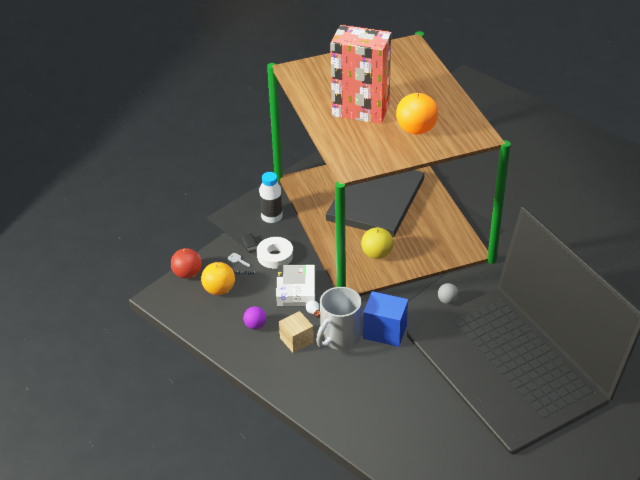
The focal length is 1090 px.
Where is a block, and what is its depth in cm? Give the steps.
Location: (385, 319)
Edges: (379, 342), (390, 295)
Span in pixels = √((390 - 379)² + (342 - 295)²) = 48 px
True span ≈ 9.0 cm
Distance = focal length · true span / span in pixels = 1090 · 9.0 / 48 = 204.4 cm
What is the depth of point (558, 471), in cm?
180.9
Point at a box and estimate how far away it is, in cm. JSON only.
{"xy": [379, 202], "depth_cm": 227.0}
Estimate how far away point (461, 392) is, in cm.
192.0
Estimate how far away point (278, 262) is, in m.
2.165
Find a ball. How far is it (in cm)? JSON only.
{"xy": [254, 318], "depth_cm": 202.8}
